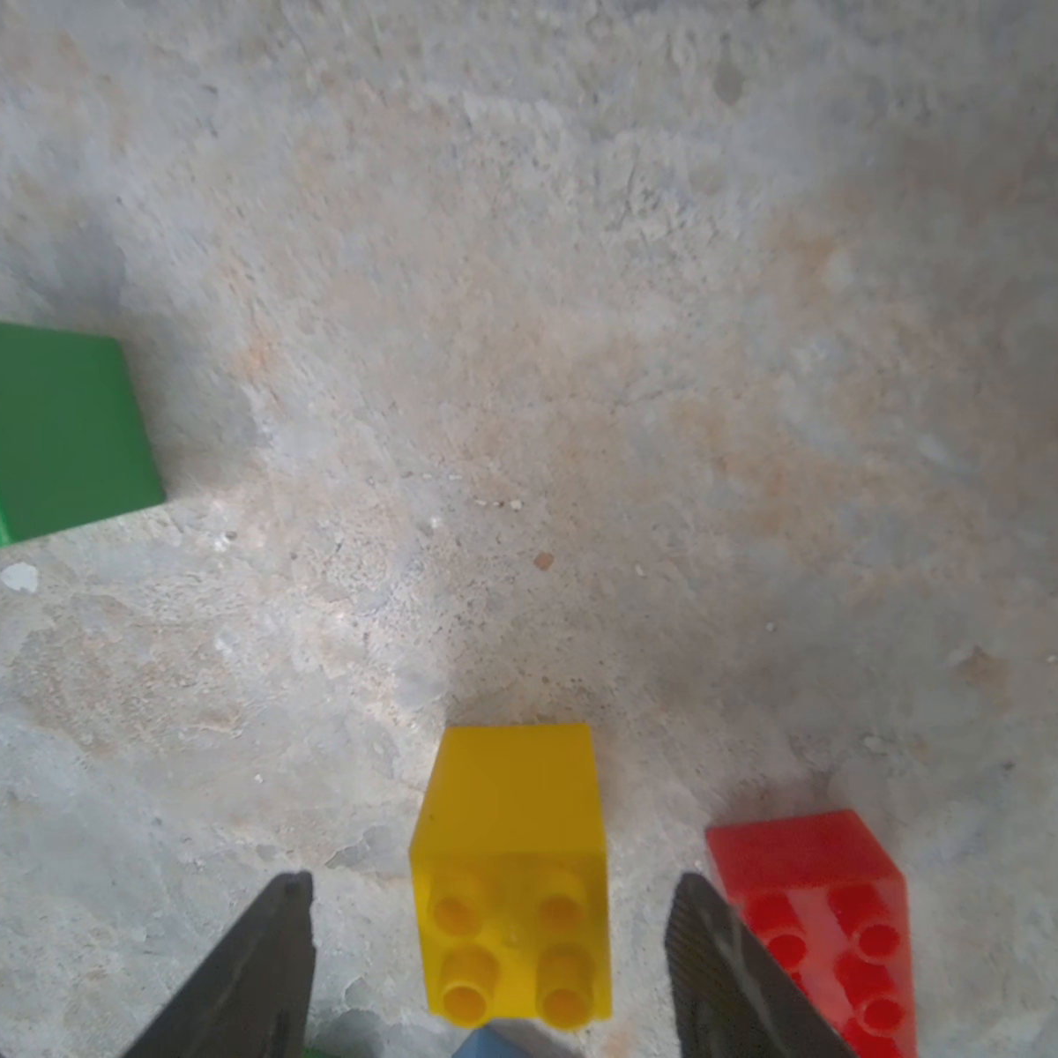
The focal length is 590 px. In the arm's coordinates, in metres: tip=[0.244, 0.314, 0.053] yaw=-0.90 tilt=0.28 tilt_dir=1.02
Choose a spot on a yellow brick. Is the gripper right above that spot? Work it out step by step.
Yellow brick: pixel (510, 871)
Where the gripper would land: (491, 896)
Error right in the image ~ 0.003 m
Error up in the image ~ 0.005 m
Image right, in the arm's axes = (cos(yaw), sin(yaw)) = (cos(-0.90), sin(-0.90)) = (0.622, -0.783)
Image up, in the arm's axes = (-sin(yaw), cos(yaw)) = (0.783, 0.622)
Move = error right * image right + error up * image up = 0.003 * (0.622, -0.783) + 0.005 * (0.783, 0.622) = (0.006, 0.001) m
New position = tip + move = (0.244, 0.314) + (0.006, 0.001) = (0.250, 0.315) m
Distance to move = sqrt(0.006**2 + 0.001**2) = 0.006 m
Lined up (within 0.02 m)? 0.006 < 0.02, so yes
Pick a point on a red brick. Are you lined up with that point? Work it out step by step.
Red brick: pixel (816, 915)
Where the gripper would land: (491, 896)
Error right in the image ~ 0.060 m
Error up in the image ~ -0.017 m
Image right, in the arm's axes = (cos(yaw), sin(yaw)) = (cos(-0.90), sin(-0.90)) = (0.622, -0.783)
Image up, in the arm's axes = (-sin(yaw), cos(yaw)) = (0.783, 0.622)
Move = error right * image right + error up * image up = 0.060 * (0.622, -0.783) + (-0.017) * (0.783, 0.622) = (0.024, -0.058) m
New position = tip + move = (0.244, 0.314) + (0.024, -0.058) = (0.268, 0.256) m
Distance to move = sqrt(0.024**2 + (-0.058)**2) = 0.063 m
Lined up (within 0.02 m)? 0.063 >= 0.02, so no
